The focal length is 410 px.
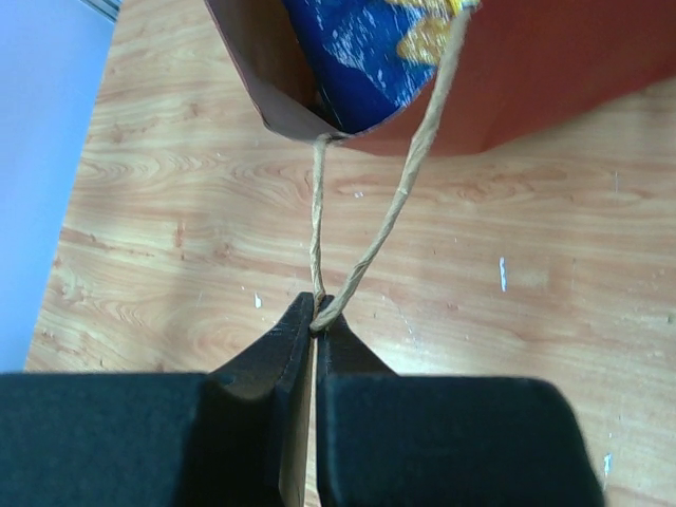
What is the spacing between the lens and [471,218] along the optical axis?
1.135 ft

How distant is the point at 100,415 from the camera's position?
0.03 meters

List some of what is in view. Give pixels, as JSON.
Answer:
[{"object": "twisted paper handle", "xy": [410, 158]}]

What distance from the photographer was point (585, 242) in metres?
0.30

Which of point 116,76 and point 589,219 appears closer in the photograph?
point 589,219

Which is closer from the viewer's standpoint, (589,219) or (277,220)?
(589,219)

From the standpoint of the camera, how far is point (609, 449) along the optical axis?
0.885ft

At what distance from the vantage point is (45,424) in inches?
1.21

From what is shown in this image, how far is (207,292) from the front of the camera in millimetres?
493

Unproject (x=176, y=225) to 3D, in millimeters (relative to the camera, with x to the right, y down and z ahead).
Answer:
(-211, -34, 546)

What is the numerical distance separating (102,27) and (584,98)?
0.85 metres

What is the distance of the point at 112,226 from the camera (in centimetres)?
62.7

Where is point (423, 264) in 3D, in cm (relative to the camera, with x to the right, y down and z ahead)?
(7.7, 1.2, 36.1)

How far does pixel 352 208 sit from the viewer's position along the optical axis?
0.41 meters

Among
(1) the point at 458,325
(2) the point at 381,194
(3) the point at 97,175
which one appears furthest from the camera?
(3) the point at 97,175

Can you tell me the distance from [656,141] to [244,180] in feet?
1.30

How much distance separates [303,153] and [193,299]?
22.3 centimetres

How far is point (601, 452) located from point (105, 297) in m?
0.62
